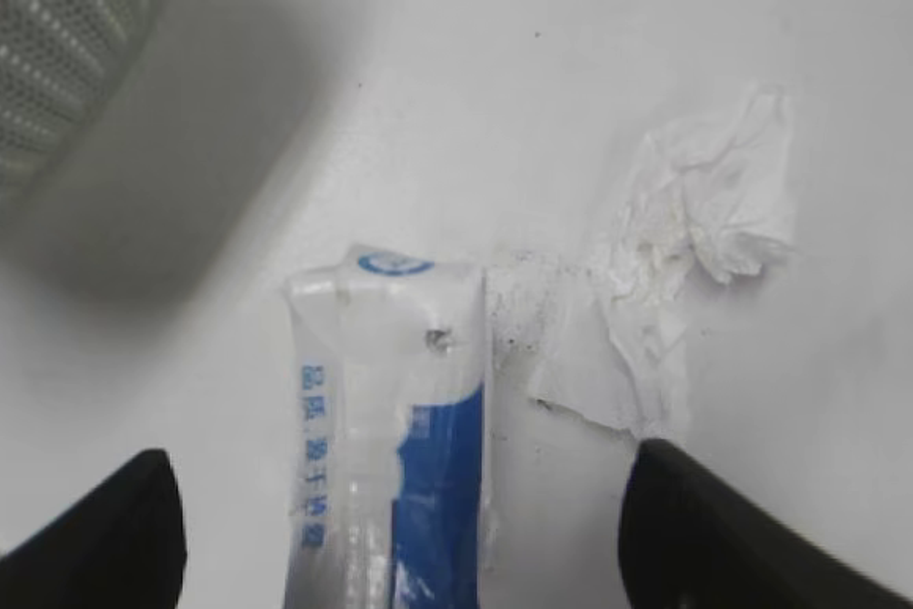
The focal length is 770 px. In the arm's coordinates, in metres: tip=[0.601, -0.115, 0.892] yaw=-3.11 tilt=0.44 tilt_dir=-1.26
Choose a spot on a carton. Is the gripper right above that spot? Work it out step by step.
Carton: at (386, 504)
Where the gripper would land: (409, 501)
Error right in the picture ≈ -0.004 m
Error up in the picture ≈ -0.001 m
Picture right, in the arm's axes = (cos(yaw), sin(yaw)) = (cos(-3.11), sin(-3.11)) = (-1.000, -0.032)
Picture up, in the arm's axes = (-sin(yaw), cos(yaw)) = (0.032, -1.000)
Move = error right × picture right + error up × picture up = -0.004 × (-1.000, -0.032) + (-0.001) × (0.032, -1.000) = (0.004, 0.001) m
New position = tip + move = (0.601, -0.115) + (0.004, 0.001) = (0.605, -0.114) m
Distance to move = √(0.004² + 0.001²) = 0.004 m
Lined up (within 0.02 m)? 0.004 < 0.02, so yes
